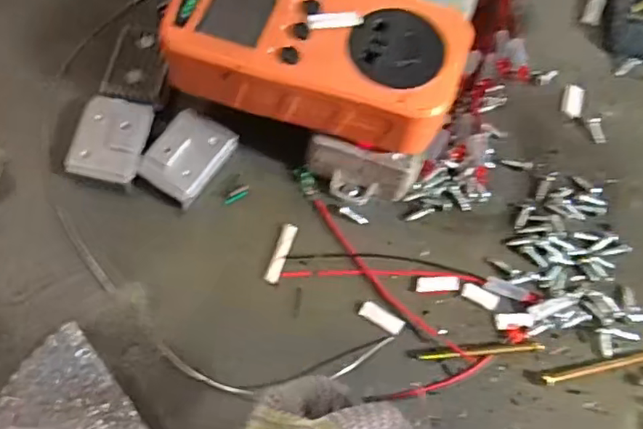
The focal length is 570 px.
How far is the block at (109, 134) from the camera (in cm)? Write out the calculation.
Opposite edges: (123, 98), (96, 180)
True span: about 4.4 cm
Span in the image = sqrt((123 - 96)^2 + (180 - 98)^2) = 86 px
Distance from the camera = focal length * true span / span in the image = 570 * 4.4 / 86 = 29.2 cm
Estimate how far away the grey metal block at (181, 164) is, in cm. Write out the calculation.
Opposite edges: (213, 121), (157, 190)
True span: about 4.5 cm
Span in the image = sqrt((213 - 157)^2 + (190 - 121)^2) = 89 px
Distance from the camera = focal length * true span / span in the image = 570 * 4.5 / 89 = 28.8 cm
